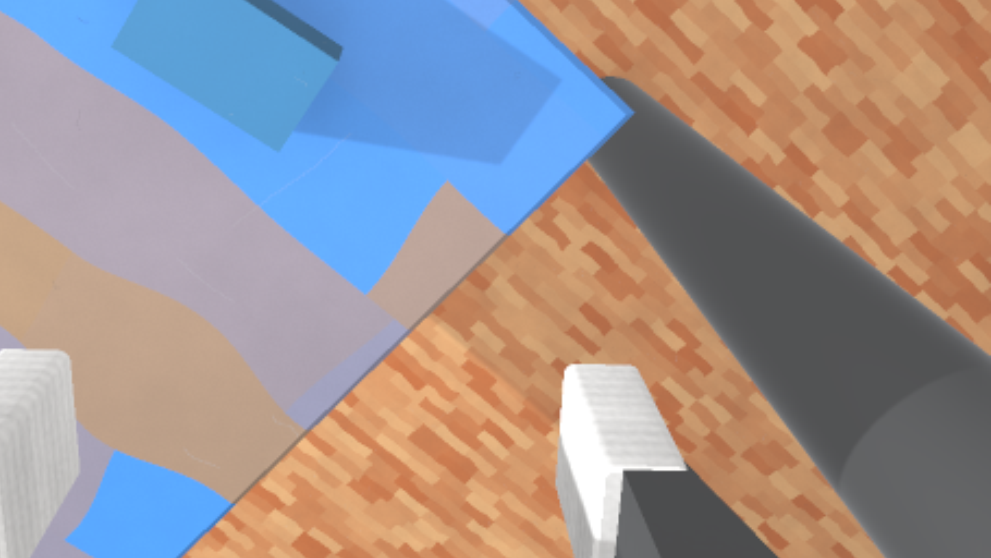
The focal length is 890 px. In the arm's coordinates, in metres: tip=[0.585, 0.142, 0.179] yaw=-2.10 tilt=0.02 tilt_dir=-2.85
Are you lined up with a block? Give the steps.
Block: at (227, 46)
Spot straight below the gripper: (356, 140)
Offset right in the picture ≈ -0.029 m
Offset up in the picture ≈ 0.028 m
Picture right, in the arm's axes = (cos(yaw), sin(yaw)) = (cos(-2.10), sin(-2.10)) = (-0.505, -0.863)
Picture up, in the arm's axes = (-sin(yaw), cos(yaw)) = (0.863, -0.505)
Move = offset right · picture right + offset up · picture up = -0.029 · (-0.505, -0.863) + 0.028 · (0.863, -0.505) = (0.039, 0.011) m
Target = tip + move = (0.585, 0.142) + (0.039, 0.011) = (0.624, 0.153) m
Distance to move = √(0.039² + 0.011²) = 0.041 m
Lined up (within 0.02 m)? 0.041 ≥ 0.02, so no
